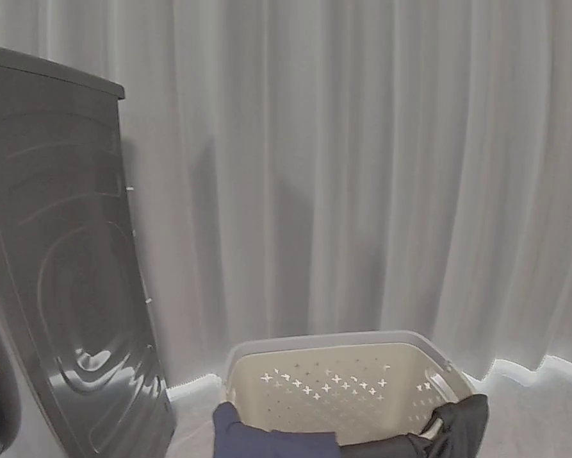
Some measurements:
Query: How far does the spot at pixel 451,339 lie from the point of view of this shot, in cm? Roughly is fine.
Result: About 93cm.
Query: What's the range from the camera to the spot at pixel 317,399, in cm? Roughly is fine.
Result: About 62cm.
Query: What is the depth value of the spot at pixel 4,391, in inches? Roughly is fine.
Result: About 13in.
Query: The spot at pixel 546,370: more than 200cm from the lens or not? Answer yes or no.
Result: No.
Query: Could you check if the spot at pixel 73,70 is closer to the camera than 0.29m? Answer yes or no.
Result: No.
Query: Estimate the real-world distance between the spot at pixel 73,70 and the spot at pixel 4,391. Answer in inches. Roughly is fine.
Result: About 19in.
